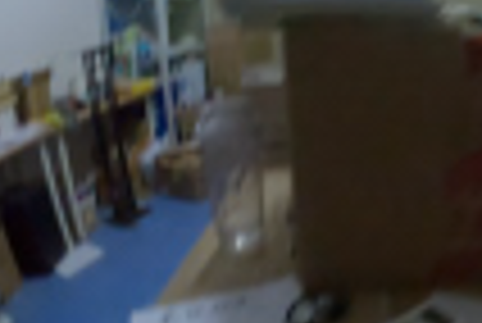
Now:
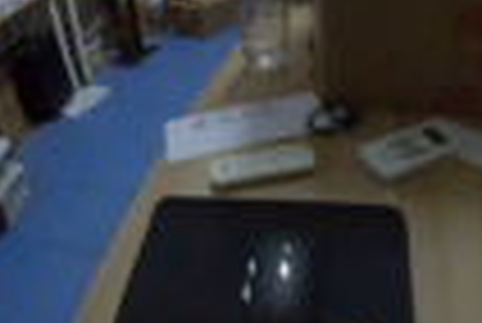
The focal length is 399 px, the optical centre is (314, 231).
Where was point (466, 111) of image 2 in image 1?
[468, 278]
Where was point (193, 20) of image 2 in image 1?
[184, 182]
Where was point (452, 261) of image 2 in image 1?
out of view
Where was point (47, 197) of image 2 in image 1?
out of view
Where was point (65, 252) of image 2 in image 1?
out of view
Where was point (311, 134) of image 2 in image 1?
out of view
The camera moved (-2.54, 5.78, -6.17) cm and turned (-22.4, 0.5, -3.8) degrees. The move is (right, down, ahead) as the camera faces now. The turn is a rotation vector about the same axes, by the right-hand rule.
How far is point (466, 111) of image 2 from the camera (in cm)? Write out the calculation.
In image 1: (468, 278)
Lens distortion: too large to triangulate
Depth by eye ≈ 51.5 cm
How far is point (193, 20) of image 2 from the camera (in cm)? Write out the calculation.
In image 1: (184, 182)
Lens distortion: too large to triangulate
Depth by eye ≈ 221.2 cm
